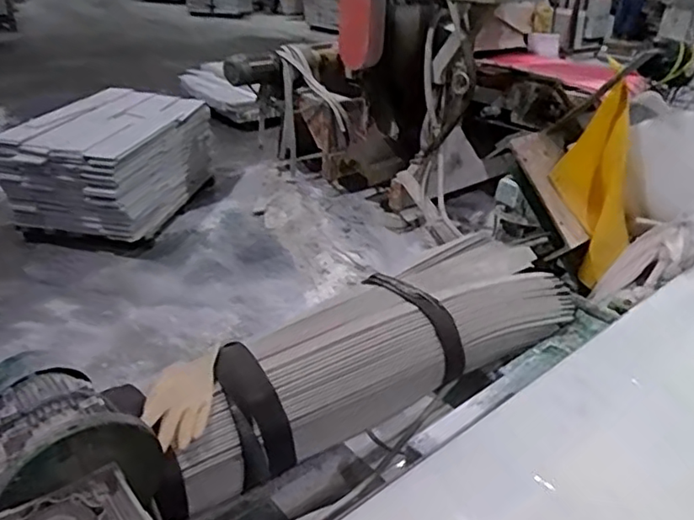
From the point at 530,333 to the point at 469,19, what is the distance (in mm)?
1793

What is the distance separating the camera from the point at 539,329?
118.5 cm

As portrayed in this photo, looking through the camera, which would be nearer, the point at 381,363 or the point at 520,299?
the point at 381,363

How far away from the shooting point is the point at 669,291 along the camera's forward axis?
1.207 metres

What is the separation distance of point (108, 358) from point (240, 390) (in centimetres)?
125.0

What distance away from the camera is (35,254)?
2550 millimetres

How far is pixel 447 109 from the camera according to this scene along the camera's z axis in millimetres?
2715

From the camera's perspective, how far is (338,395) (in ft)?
3.415

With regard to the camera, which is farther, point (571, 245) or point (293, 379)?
point (571, 245)

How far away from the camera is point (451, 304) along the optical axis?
1178 mm

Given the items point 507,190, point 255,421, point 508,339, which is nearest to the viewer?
point 255,421

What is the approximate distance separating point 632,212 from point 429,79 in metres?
1.663

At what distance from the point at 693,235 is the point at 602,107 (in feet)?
1.164

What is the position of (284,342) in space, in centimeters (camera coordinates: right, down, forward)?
(-11.7, 15.3, 109.8)

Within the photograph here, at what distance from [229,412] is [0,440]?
34.5 centimetres

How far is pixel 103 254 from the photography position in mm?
2641

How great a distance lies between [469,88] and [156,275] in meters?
1.623

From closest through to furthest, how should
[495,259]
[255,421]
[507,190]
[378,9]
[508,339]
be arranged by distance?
1. [255,421]
2. [508,339]
3. [495,259]
4. [507,190]
5. [378,9]

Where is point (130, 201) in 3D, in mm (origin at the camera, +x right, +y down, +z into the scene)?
(-958, -259, 2618)

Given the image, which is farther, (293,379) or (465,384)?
(465,384)

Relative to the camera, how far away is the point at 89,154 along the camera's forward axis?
243.3 cm

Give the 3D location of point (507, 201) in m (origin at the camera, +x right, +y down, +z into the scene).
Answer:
(0.613, -0.224, 2.257)

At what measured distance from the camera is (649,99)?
141.0 cm
